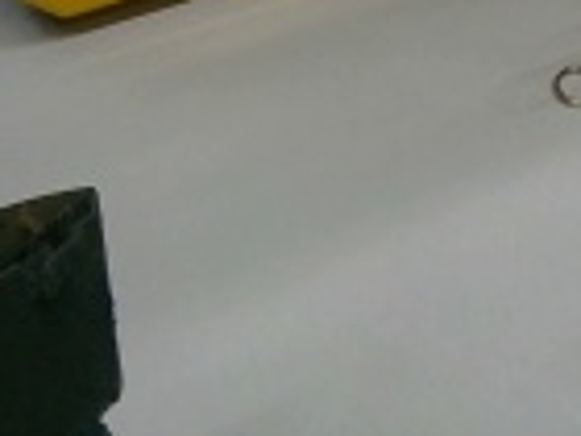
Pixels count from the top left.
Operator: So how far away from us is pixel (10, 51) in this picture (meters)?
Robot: Roughly 0.290 m from the viewpoint.
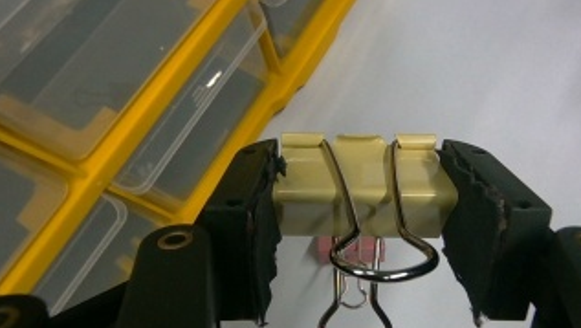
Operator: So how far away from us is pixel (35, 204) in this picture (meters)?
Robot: Roughly 0.162 m from the viewpoint.
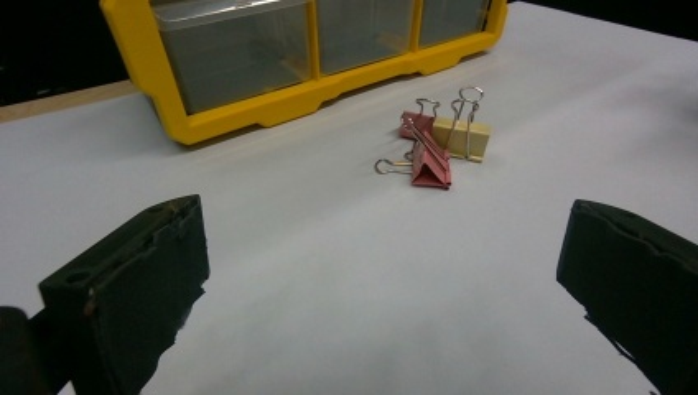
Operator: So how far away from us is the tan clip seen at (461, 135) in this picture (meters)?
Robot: Roughly 0.266 m from the viewpoint.
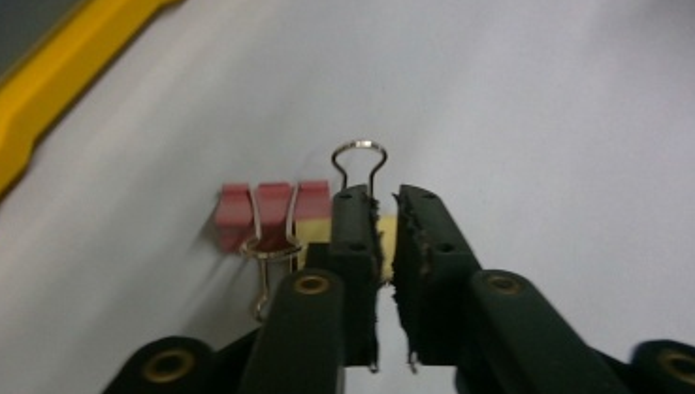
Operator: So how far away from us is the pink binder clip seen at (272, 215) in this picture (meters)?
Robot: Roughly 0.143 m from the viewpoint.
